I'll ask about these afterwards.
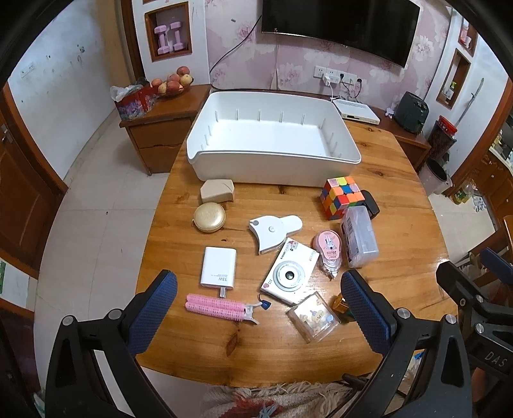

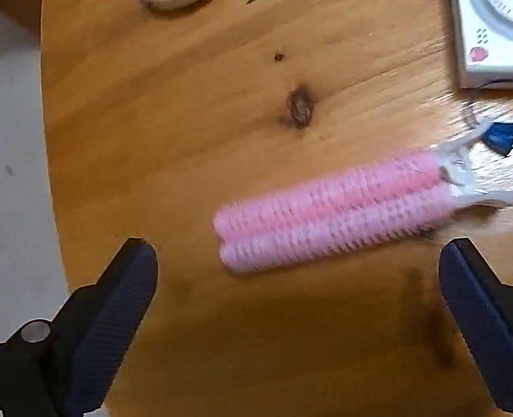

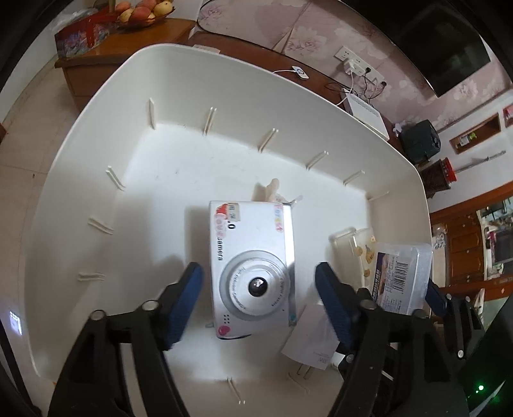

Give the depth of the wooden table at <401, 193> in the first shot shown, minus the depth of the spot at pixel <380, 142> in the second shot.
23.4cm
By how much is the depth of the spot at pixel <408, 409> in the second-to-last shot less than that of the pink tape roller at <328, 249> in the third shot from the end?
15.4cm
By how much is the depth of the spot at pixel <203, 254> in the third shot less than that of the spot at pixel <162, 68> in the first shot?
75.5cm
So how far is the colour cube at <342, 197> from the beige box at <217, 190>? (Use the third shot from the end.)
20.5cm
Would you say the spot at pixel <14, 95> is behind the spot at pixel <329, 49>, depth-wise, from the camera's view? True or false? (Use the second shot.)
true
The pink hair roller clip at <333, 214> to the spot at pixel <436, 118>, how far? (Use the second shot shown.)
5.4cm
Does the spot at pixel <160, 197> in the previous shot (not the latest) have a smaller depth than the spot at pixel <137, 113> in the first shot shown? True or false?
true
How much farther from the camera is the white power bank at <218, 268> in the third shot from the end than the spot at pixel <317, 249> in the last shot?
6.5cm
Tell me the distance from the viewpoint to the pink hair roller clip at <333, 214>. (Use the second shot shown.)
12.9cm
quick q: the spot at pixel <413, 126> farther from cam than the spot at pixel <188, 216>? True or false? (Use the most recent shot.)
true
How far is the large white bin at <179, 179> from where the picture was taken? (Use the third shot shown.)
15.6cm
